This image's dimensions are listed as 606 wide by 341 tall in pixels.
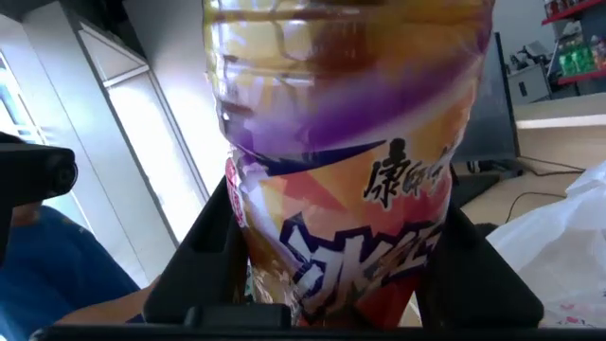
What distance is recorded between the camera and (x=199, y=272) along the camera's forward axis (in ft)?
0.24

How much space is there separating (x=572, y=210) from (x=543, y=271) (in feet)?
0.32

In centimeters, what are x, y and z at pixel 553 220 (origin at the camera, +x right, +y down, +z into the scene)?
(36.5, 7.3, 44.8)

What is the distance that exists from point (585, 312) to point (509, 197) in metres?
0.41

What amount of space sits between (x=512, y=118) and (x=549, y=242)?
303mm

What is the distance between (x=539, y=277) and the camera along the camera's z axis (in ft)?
1.42

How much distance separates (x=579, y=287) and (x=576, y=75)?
194.2 cm

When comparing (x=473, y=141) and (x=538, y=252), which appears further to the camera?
(x=473, y=141)

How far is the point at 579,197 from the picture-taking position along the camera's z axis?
439 mm

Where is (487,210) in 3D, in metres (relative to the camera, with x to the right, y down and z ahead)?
(0.423, 0.093, 0.707)

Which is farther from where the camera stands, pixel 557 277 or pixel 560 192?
pixel 560 192

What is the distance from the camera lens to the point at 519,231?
45.4 centimetres

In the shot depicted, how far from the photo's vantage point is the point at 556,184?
67.8 centimetres

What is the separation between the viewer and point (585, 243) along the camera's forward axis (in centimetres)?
43.3

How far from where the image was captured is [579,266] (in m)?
0.42

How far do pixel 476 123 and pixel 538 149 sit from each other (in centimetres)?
18.4

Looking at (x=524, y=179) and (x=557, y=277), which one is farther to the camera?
(x=524, y=179)

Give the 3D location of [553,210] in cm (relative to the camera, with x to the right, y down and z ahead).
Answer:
(36.9, 5.9, 45.2)

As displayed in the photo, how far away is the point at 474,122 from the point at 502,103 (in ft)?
0.27

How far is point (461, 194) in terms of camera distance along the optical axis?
827 mm

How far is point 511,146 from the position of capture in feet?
2.16
